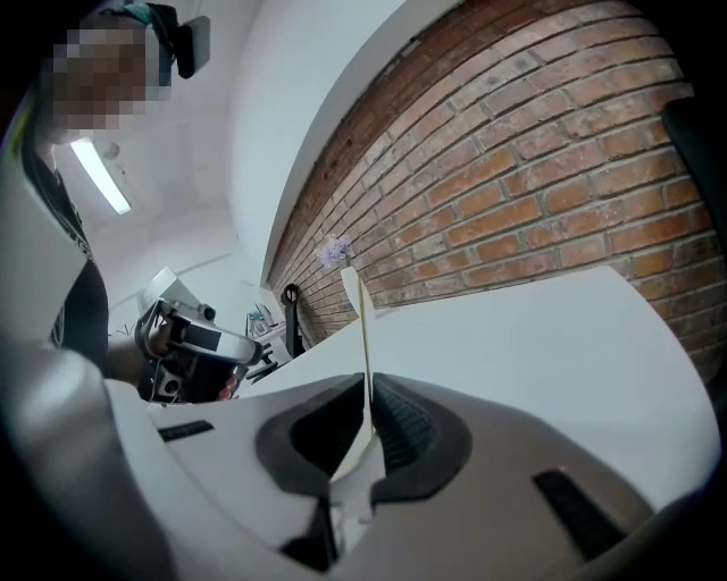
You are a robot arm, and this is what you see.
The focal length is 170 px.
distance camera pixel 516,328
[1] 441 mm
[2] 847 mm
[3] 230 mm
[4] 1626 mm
3
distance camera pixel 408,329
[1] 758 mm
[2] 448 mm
2
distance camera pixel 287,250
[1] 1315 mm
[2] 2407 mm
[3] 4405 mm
1
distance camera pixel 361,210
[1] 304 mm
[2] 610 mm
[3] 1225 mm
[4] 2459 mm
2
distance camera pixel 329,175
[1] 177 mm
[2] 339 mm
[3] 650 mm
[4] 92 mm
3
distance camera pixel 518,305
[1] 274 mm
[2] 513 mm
1
